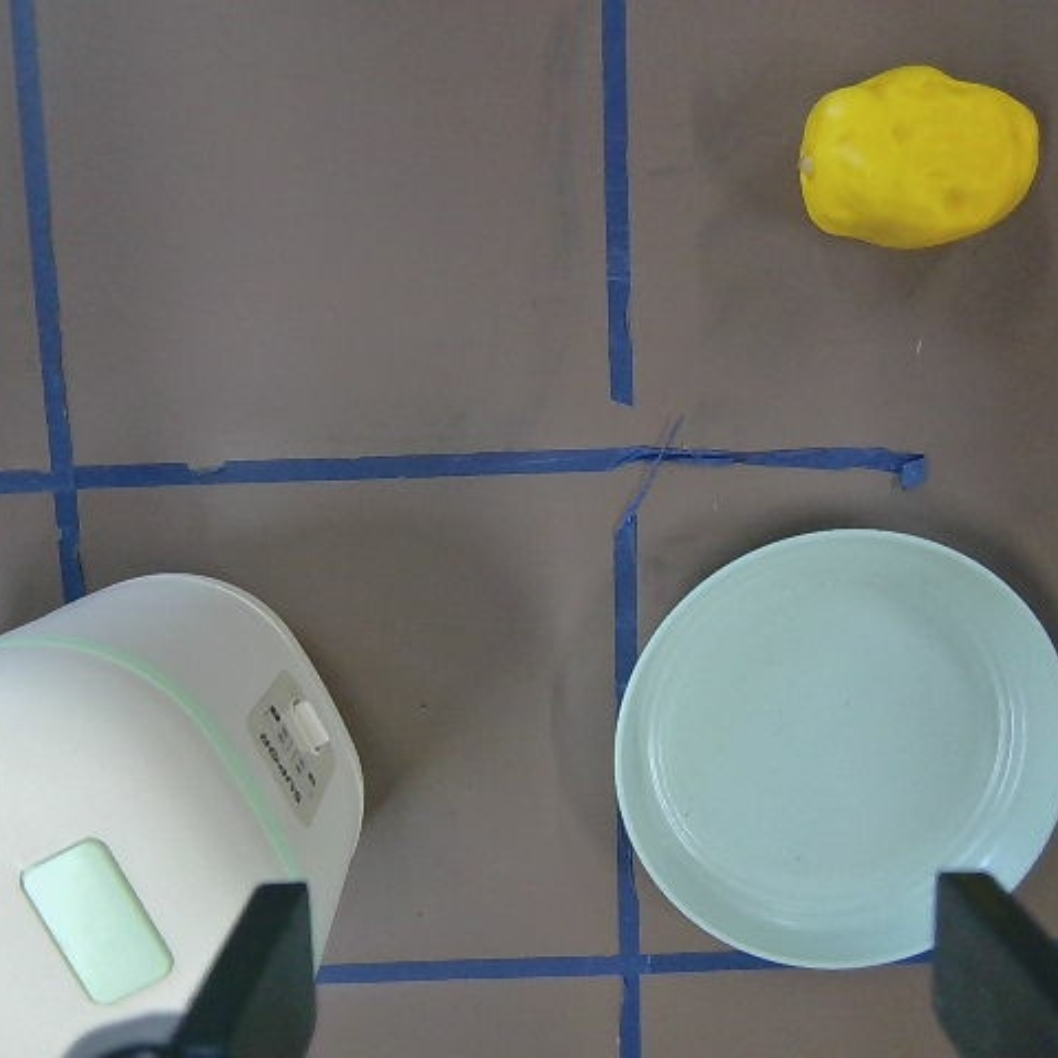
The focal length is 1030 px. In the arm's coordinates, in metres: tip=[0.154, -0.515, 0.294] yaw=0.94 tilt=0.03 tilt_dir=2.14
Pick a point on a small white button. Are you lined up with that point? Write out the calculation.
Small white button: pixel (307, 724)
Where the gripper would land: (562, 599)
Gap right in the picture ≈ -0.100 m
Gap up in the picture ≈ -0.033 m
Picture right, in the arm's axes = (cos(yaw), sin(yaw)) = (cos(0.94), sin(0.94)) = (0.590, 0.808)
Picture up, in the arm's axes = (-sin(yaw), cos(yaw)) = (-0.808, 0.590)
Move = gap right × picture right + gap up × picture up = -0.100 × (0.590, 0.808) + (-0.033) × (-0.808, 0.590) = (-0.032, -0.100) m
Goal = tip + move = (0.154, -0.515) + (-0.032, -0.100) = (0.122, -0.615) m
Distance to move = √((-0.032)² + (-0.100)²) = 0.105 m
Lined up (within 0.02 m)? 0.105 ≥ 0.02, so no
